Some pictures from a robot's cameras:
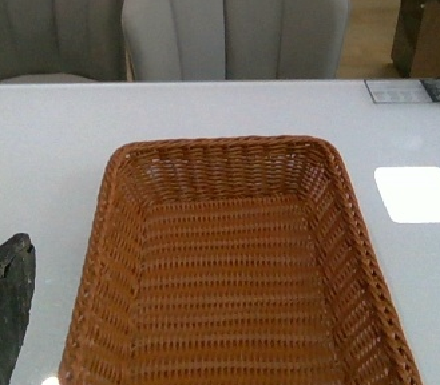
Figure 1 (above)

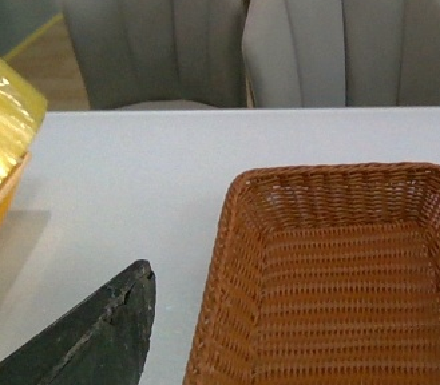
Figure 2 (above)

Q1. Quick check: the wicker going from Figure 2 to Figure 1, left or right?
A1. Left.

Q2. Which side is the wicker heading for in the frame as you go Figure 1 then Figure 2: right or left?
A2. Right.

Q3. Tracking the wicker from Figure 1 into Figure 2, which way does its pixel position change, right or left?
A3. Right.

